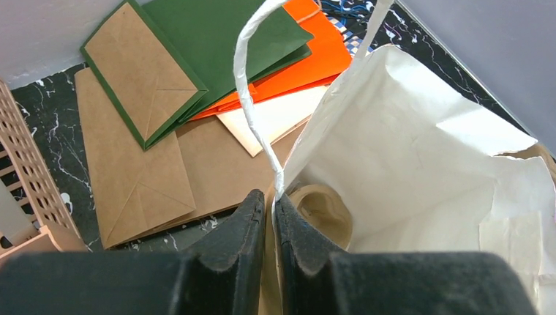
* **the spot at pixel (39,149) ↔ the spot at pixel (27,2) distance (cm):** 17.5
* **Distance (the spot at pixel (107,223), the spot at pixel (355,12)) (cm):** 54.3
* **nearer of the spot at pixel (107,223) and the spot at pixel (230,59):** spot at pixel (107,223)
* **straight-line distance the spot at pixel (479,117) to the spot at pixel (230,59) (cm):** 30.4
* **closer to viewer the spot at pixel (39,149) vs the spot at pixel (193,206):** spot at pixel (193,206)
